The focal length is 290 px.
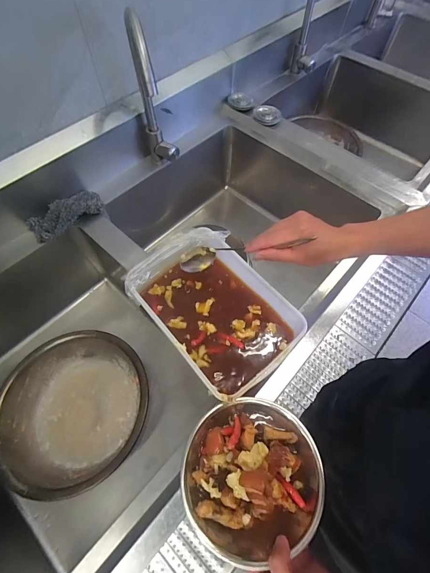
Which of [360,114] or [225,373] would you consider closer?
[225,373]

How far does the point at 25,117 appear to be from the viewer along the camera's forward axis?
0.581 metres

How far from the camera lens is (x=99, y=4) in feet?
1.780

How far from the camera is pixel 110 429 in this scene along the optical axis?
69.7 cm

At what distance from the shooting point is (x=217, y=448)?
41.3 centimetres

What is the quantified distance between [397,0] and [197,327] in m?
1.784

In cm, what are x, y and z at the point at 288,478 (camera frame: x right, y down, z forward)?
(10.0, 26.3, 38.9)

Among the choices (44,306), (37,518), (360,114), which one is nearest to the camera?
(37,518)

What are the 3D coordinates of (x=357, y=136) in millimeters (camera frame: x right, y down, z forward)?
(582, -609, 1180)

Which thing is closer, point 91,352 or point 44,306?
point 91,352

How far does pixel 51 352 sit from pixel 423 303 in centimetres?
169.7

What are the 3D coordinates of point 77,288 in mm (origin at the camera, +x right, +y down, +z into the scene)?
(-425, 7, 893)

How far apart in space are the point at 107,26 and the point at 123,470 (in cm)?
95.4

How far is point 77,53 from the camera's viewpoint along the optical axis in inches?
22.77

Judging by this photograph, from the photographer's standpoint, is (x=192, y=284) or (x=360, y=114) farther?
(x=360, y=114)

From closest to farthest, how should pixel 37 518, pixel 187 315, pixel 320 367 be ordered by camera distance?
1. pixel 187 315
2. pixel 37 518
3. pixel 320 367

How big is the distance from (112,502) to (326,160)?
3.330 feet

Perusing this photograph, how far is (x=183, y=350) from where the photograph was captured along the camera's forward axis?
17.93 inches

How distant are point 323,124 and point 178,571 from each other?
5.716 feet

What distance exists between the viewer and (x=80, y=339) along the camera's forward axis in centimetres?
71.7

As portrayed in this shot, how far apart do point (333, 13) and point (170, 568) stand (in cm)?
206.9

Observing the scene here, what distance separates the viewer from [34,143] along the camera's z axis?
0.606 metres

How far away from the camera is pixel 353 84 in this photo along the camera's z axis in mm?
1161
